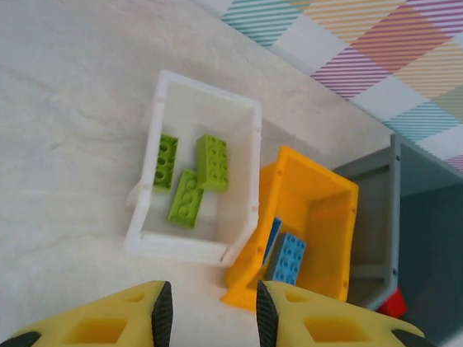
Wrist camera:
If the photo were rotated a quarter turn counterclockwise, would the orange bin located at column 313, row 199 end up nearer the top or bottom?
top
Hit the orange bin located at column 313, row 199 from its left side, as seen in the image: would it move toward the picture's middle?
no
